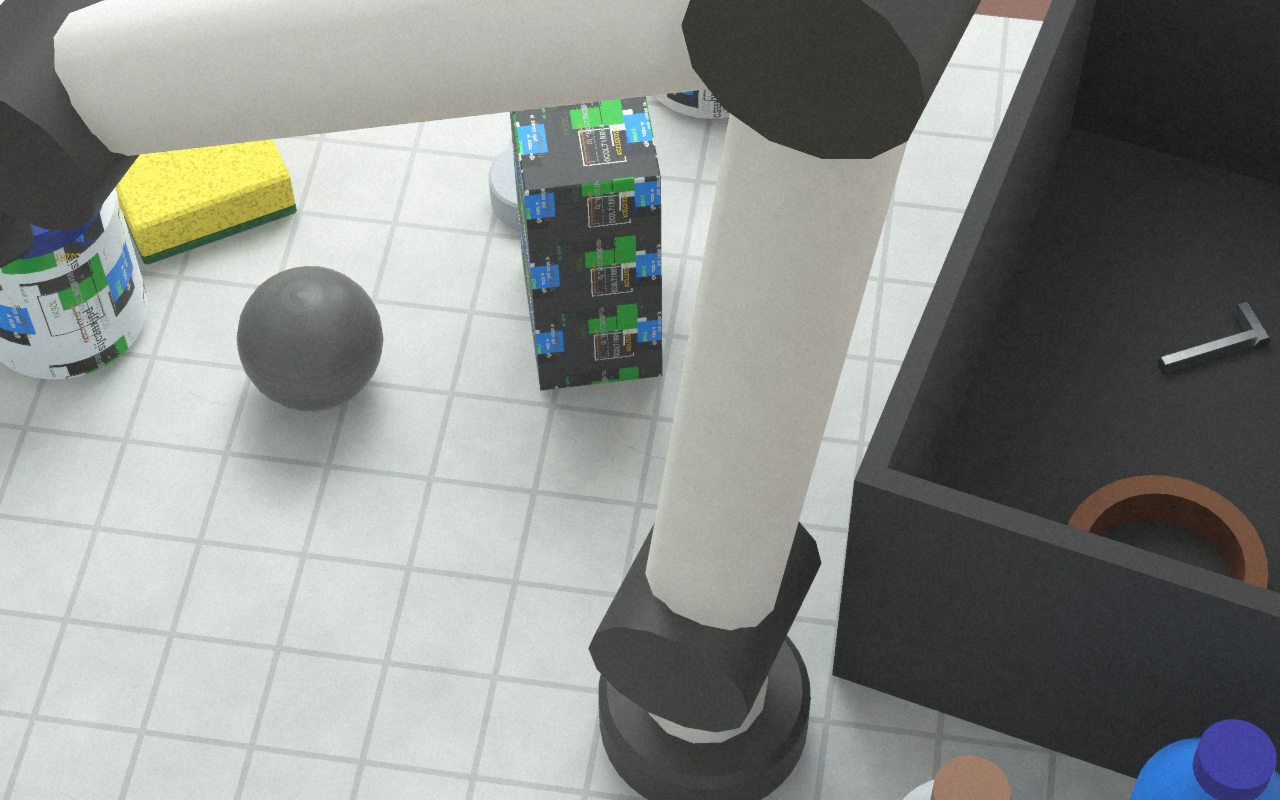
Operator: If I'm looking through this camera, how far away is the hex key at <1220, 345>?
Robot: The hex key at <1220, 345> is at a depth of 1.233 meters.
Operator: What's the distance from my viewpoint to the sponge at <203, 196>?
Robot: Along the camera's viewing axis, the sponge at <203, 196> is 1.270 meters out.
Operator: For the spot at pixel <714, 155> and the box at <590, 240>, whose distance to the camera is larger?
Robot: Comparing the box at <590, 240> and the spot at pixel <714, 155>, the more distant object is the spot at pixel <714, 155>.
